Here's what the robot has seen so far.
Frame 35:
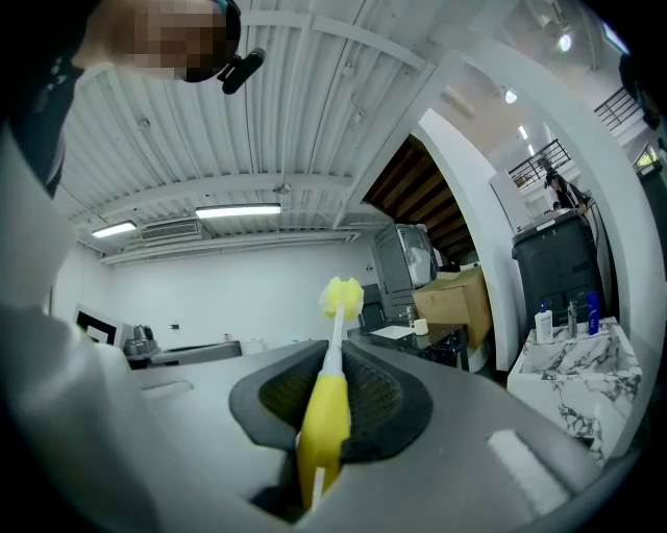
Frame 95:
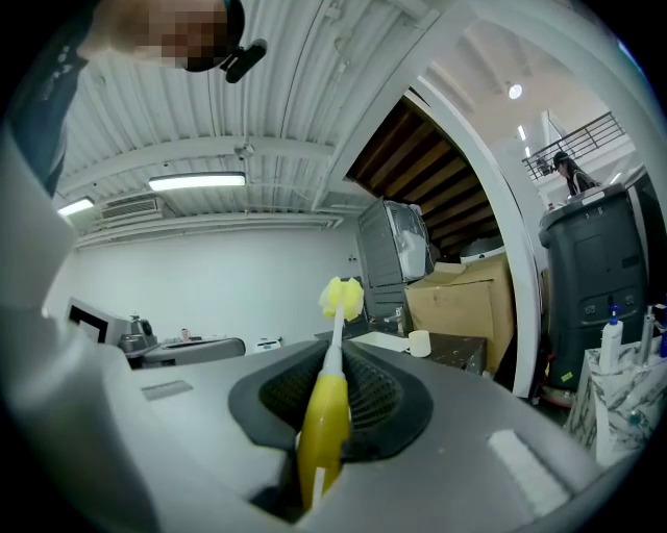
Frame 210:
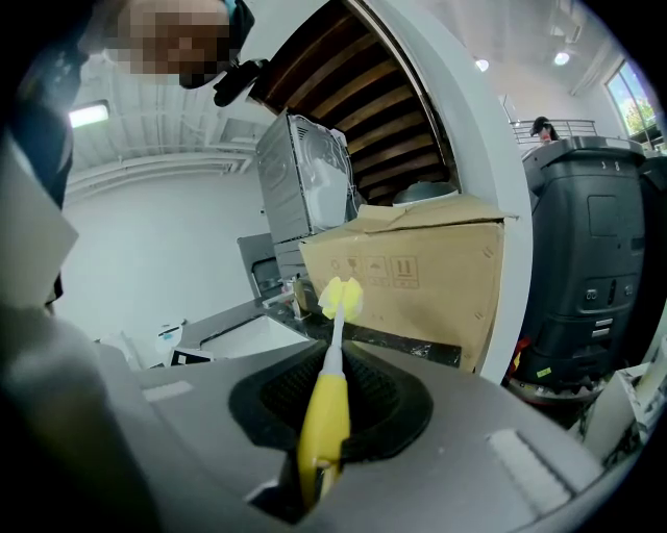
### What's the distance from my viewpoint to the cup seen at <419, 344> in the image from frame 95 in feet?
1.8

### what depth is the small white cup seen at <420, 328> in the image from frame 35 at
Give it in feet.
3.1

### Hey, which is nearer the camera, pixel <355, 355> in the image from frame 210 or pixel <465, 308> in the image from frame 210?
pixel <355, 355> in the image from frame 210

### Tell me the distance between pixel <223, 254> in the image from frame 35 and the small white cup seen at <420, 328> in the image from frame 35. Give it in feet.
11.7

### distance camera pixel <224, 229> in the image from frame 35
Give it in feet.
9.3

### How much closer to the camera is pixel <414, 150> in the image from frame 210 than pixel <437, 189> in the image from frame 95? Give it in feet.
1.2

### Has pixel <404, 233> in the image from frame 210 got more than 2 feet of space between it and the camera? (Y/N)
N

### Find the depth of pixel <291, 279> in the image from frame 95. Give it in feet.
9.2

